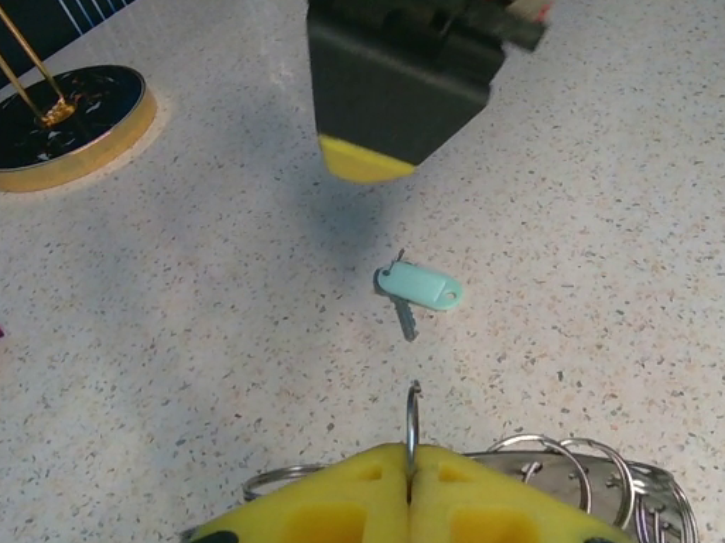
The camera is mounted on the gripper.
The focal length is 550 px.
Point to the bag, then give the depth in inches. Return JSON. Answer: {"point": null, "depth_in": null}
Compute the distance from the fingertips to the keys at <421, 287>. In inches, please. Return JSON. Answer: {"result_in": 8.3}
